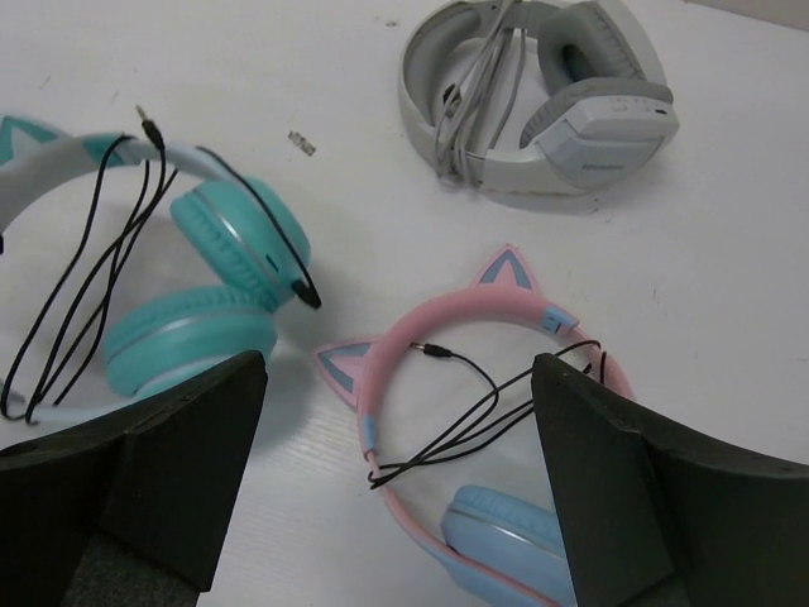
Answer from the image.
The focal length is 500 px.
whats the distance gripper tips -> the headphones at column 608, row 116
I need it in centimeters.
28.0 cm

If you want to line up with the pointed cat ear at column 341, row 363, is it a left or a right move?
left

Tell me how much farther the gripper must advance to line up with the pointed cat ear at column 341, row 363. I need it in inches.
4.0 in

